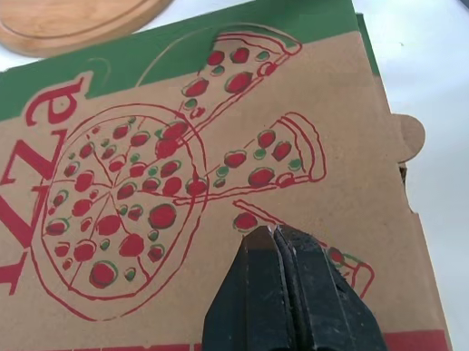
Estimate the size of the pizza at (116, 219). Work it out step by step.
Physical span ≈ 8.7 cm
Opposite edges: (81, 316), (159, 106)
Span in pixels = √((159 − 81)² + (316 − 106)²) = 224 px
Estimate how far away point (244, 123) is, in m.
0.130
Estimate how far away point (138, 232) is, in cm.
12.3
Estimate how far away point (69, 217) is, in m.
0.138
